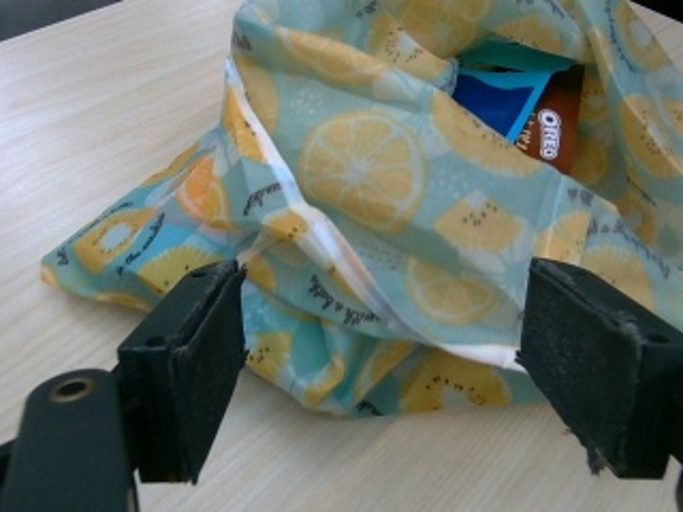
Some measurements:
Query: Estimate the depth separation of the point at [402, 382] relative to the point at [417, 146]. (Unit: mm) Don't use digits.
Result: twenty-seven millimetres
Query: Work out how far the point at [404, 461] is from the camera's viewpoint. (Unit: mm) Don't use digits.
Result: two hundred one millimetres
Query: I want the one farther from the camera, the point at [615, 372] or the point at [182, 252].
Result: the point at [182, 252]
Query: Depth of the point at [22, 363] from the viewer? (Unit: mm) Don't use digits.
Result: two hundred seventeen millimetres
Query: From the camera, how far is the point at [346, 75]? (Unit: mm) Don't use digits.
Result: one hundred eighty-two millimetres
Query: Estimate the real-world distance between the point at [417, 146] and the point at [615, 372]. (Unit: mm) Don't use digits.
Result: one hundred nineteen millimetres
